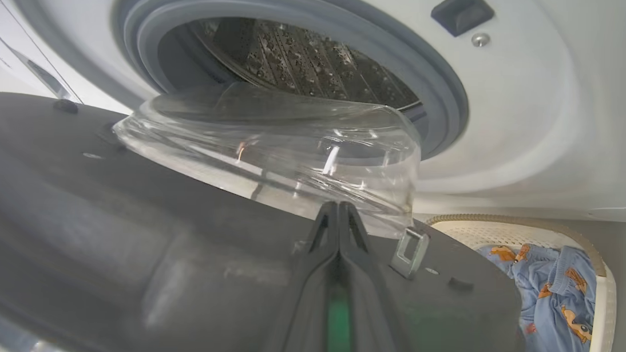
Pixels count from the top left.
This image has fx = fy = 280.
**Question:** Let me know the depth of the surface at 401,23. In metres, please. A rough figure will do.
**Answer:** 0.14 metres

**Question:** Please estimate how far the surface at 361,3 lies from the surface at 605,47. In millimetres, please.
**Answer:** 108 millimetres

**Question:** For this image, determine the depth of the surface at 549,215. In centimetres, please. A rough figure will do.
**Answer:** 36 centimetres

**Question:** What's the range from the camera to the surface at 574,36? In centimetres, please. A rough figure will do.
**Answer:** 11 centimetres

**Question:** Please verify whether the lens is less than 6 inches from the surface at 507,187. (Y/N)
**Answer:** N

